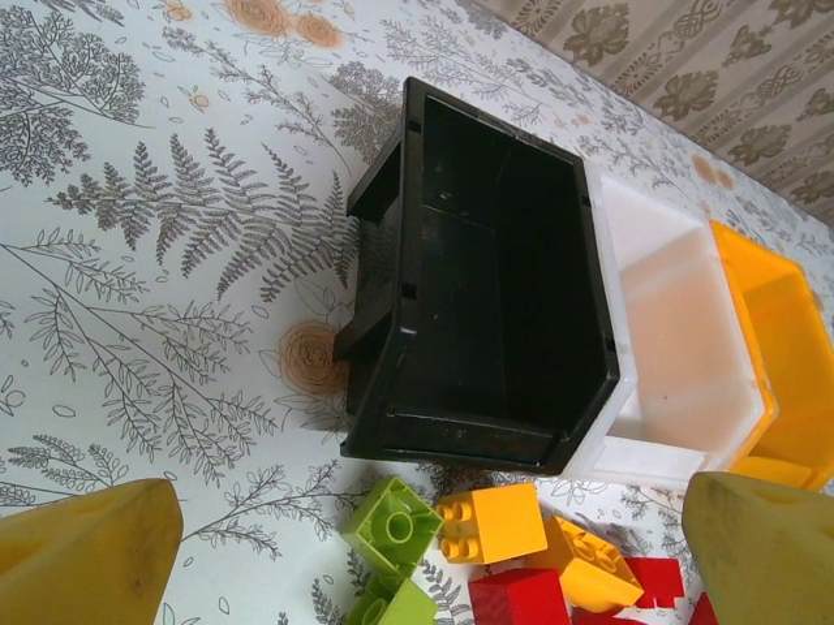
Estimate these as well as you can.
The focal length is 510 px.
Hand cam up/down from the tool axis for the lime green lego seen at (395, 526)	down
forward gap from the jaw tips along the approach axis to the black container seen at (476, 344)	19.9 cm
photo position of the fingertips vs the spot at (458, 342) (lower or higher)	lower
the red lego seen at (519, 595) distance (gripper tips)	16.7 cm
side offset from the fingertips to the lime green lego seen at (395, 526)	1.4 cm to the left
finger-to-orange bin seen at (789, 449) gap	40.8 cm
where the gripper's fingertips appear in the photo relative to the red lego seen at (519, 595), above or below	above
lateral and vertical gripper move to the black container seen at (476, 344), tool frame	3.1 cm to the right; 7.9 cm down
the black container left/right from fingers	3.1 cm to the right
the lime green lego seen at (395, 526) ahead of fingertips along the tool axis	9.3 cm
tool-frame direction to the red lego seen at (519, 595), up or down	down
